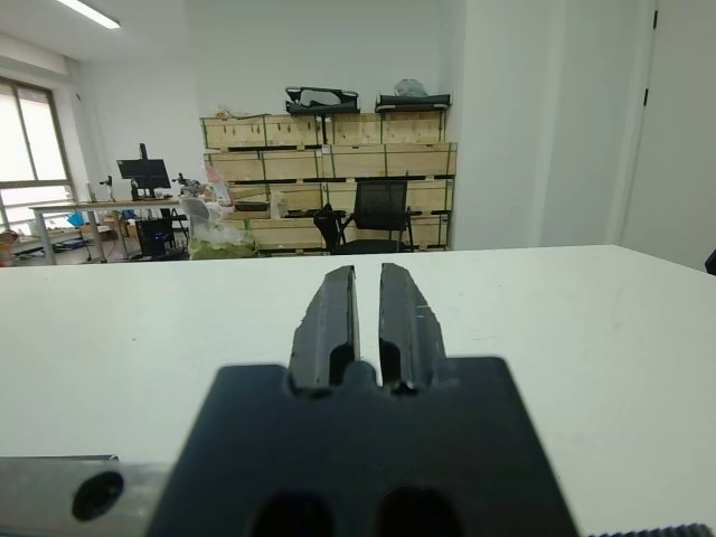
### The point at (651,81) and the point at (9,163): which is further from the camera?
point at (9,163)

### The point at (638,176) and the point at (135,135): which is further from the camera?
point at (135,135)

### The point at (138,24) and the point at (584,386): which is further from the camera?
point at (138,24)

